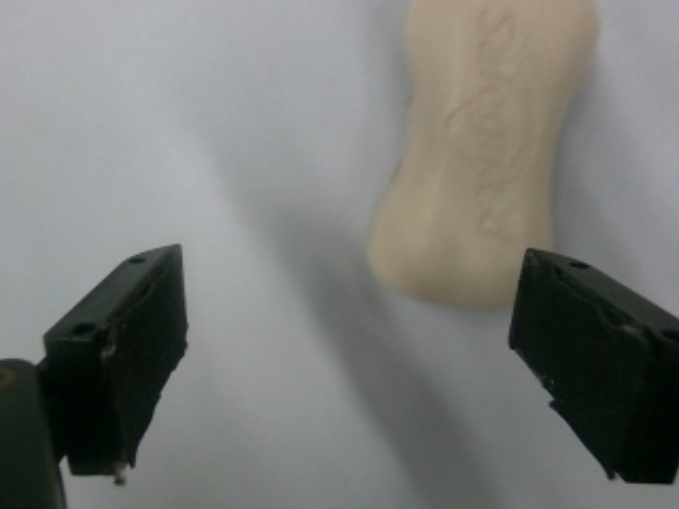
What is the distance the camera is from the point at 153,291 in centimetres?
8.0

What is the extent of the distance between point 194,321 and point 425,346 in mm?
80

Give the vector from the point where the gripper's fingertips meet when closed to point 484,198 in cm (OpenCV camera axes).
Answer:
(3.8, -2.3, 1.1)

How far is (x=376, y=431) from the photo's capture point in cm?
16.3

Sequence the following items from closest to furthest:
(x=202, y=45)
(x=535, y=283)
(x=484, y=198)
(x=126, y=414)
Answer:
(x=126, y=414) → (x=535, y=283) → (x=484, y=198) → (x=202, y=45)

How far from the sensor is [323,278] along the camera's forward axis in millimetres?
157

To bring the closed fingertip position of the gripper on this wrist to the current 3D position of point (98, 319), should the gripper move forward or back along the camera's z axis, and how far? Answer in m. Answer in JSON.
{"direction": "back", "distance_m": 0.047}

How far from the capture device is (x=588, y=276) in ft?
0.285

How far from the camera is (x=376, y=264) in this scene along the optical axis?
14.0 centimetres

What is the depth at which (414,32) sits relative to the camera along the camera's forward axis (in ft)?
0.428

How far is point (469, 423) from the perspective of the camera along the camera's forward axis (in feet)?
0.534

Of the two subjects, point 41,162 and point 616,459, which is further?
point 41,162

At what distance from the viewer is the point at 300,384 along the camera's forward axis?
161 mm

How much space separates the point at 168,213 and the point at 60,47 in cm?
6.6

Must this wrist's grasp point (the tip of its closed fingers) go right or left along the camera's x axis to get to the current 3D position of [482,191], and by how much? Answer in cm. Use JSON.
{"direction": "right", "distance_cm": 3.7}

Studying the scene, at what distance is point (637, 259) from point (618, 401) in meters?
0.102

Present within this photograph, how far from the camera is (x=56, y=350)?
0.202ft

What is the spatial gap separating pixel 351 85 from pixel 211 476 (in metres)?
0.146

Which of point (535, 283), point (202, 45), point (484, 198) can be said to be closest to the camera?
point (535, 283)

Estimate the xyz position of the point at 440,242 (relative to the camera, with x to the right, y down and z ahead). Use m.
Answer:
(0.027, -0.003, 0.126)

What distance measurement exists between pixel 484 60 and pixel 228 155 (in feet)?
0.270

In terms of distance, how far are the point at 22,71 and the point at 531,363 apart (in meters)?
0.177

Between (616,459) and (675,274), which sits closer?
(616,459)

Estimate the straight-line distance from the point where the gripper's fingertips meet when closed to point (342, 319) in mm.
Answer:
48

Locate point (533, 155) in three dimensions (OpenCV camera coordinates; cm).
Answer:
(5.1, -2.6, 12.5)

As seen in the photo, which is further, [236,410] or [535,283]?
[236,410]

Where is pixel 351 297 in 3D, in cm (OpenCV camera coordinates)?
(0.4, 1.5, 15.7)
